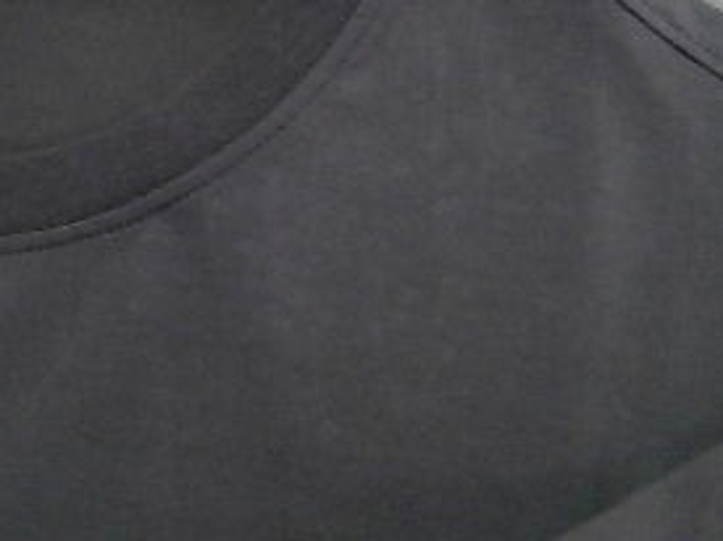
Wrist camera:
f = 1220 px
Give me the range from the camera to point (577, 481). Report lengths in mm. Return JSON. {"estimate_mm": 216}
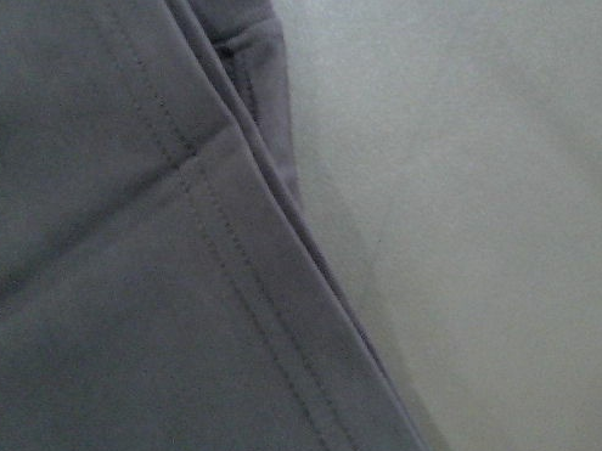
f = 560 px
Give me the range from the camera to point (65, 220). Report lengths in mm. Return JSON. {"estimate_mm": 145}
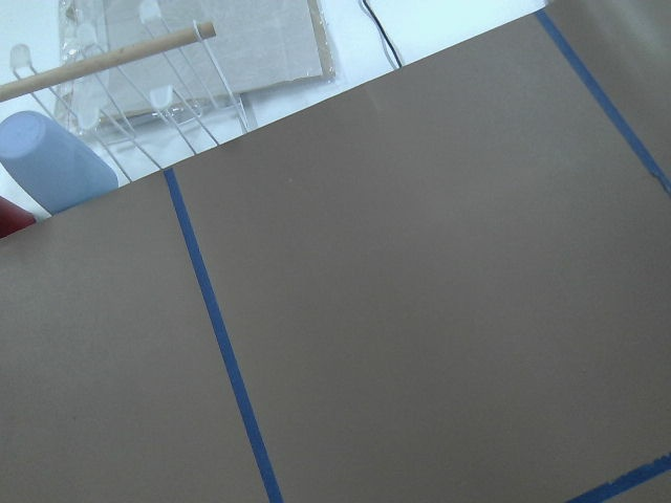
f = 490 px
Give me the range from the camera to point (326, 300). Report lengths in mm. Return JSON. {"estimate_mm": 423}
